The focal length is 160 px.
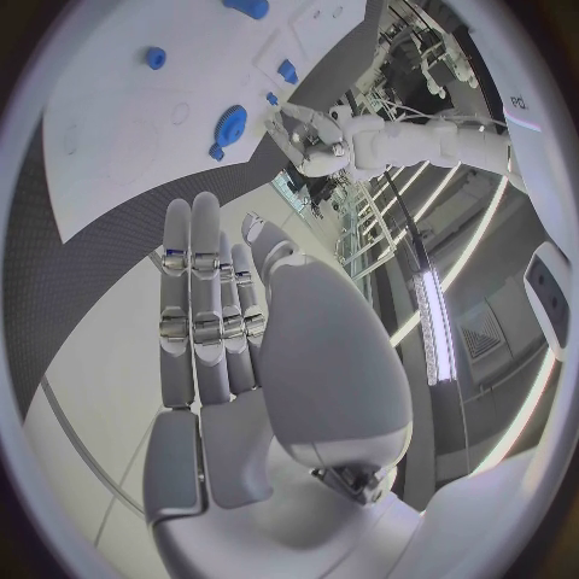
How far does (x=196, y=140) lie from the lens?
0.170 meters

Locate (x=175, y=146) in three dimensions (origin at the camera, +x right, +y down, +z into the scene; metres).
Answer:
(-0.136, -0.144, 0.148)

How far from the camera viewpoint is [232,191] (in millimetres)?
422

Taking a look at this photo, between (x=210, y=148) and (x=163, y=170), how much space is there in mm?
84

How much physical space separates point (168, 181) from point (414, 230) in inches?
33.88

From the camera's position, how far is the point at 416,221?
233.0 cm

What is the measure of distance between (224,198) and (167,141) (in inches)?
11.58

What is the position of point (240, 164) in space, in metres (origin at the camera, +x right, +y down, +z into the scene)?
(-0.103, -0.240, 0.340)

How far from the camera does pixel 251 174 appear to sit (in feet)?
1.468

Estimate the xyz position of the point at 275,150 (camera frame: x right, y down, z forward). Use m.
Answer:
(-0.025, -0.348, 0.438)

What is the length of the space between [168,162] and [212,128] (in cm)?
7.5

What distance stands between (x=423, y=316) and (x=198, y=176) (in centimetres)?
77.4

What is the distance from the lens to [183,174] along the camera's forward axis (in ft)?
0.661

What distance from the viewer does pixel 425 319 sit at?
0.480m

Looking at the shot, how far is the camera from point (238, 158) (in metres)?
0.306

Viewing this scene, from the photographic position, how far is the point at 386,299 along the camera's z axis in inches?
85.42

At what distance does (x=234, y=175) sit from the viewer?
358 millimetres
